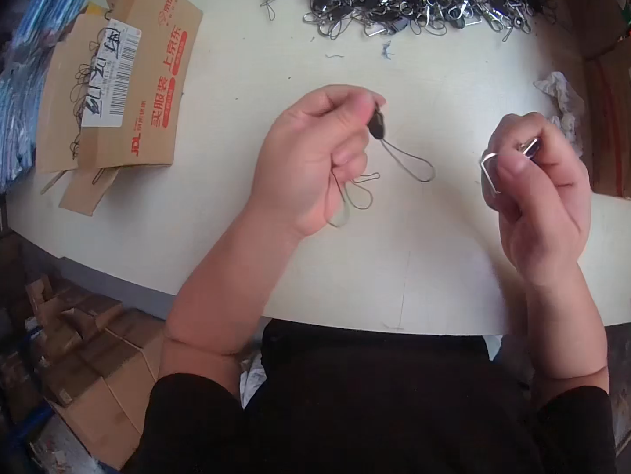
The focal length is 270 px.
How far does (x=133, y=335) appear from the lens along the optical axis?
1437 millimetres

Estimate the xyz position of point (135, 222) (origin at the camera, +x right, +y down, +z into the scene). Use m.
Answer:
(-0.250, -0.019, 0.312)

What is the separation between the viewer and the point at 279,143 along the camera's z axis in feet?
0.544

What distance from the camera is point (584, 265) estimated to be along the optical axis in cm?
17.8

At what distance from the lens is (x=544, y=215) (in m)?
0.089

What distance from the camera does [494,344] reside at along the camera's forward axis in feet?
1.210

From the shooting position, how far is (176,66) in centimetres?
23.4

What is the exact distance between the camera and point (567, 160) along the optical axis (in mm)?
85

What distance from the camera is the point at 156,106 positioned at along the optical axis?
228 mm

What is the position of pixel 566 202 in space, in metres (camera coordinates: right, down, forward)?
(0.120, -0.017, 0.089)

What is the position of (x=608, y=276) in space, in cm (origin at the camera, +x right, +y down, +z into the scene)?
(33.5, 4.9, 17.0)

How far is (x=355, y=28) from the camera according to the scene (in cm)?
20.1
